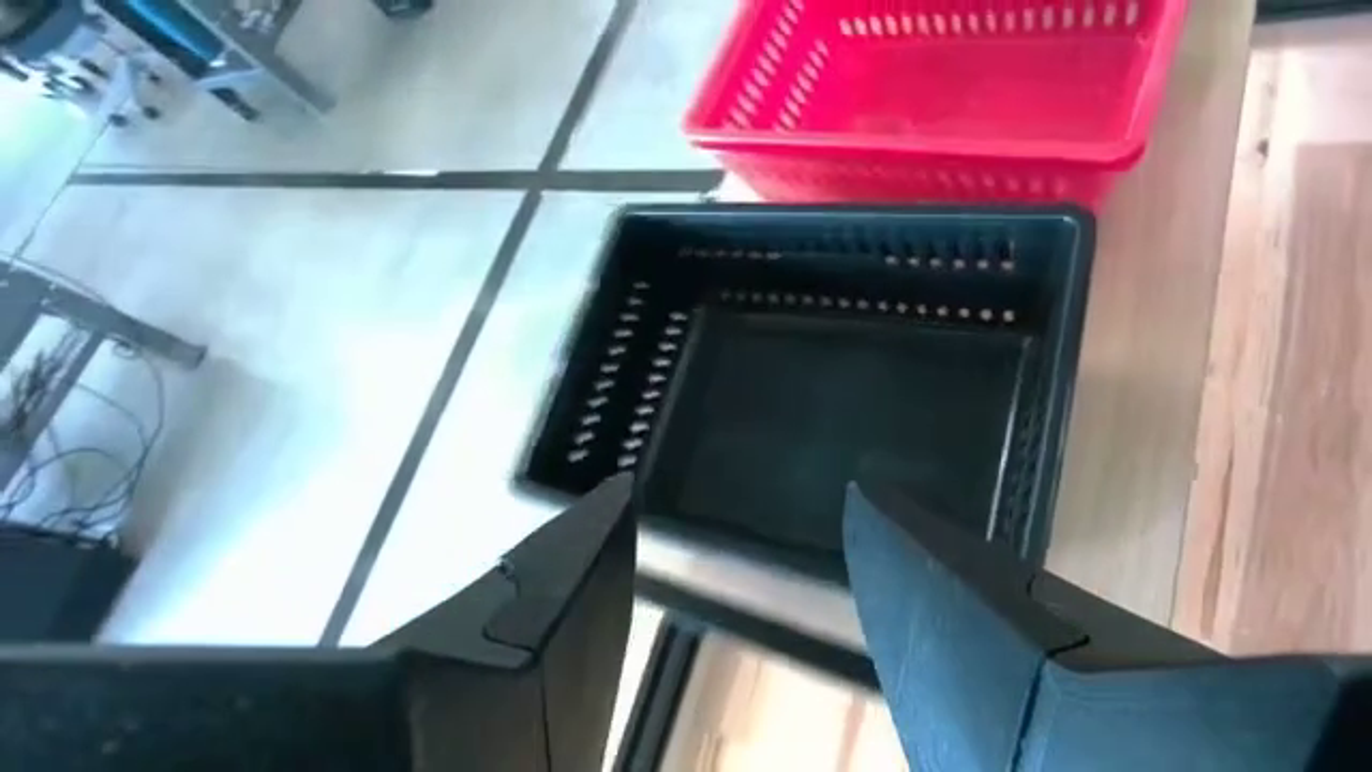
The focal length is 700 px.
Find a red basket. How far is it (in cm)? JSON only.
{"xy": [880, 99], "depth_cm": 30.3}
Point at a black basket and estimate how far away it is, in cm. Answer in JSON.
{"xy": [817, 342], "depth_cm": 25.8}
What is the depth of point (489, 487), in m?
1.586
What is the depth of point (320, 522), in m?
1.793
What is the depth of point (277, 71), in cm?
266.5
